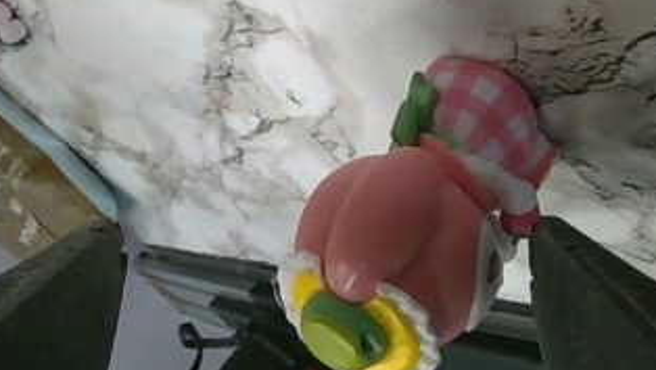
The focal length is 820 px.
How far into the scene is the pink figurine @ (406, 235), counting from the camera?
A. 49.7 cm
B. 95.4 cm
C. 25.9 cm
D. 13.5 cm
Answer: D. 13.5 cm
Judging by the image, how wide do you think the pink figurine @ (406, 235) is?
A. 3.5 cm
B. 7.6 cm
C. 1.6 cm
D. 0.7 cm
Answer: A. 3.5 cm
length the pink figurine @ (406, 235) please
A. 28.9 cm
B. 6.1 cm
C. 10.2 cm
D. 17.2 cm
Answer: B. 6.1 cm
